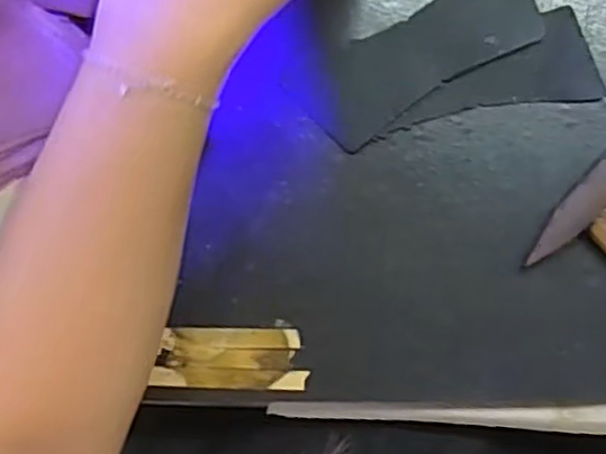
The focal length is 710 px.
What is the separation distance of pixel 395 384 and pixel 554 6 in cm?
22.5

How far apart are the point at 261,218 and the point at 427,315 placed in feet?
0.336

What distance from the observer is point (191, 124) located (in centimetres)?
30.4

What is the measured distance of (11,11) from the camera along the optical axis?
0.373 meters

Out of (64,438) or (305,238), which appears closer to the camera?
(64,438)

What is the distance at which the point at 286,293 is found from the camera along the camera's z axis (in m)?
0.398

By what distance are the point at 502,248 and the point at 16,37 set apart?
0.251 m

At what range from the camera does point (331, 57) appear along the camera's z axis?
1.298 ft

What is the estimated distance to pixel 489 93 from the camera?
1.227 feet

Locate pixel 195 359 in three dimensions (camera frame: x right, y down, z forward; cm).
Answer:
(-5.1, 6.9, 40.6)

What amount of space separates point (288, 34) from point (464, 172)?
0.120m

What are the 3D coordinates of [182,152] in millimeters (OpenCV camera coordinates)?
(-44, -30, 310)

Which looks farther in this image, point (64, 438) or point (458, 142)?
point (458, 142)

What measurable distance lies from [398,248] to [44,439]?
6.97 inches

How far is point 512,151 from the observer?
1.230 feet

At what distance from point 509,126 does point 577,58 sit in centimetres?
5.3

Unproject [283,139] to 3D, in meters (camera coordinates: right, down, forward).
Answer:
(-0.007, -0.047, 0.399)

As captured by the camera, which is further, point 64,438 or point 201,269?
point 201,269

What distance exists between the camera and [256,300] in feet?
1.313

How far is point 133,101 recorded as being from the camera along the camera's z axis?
0.962ft

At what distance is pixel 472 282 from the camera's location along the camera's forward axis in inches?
15.00
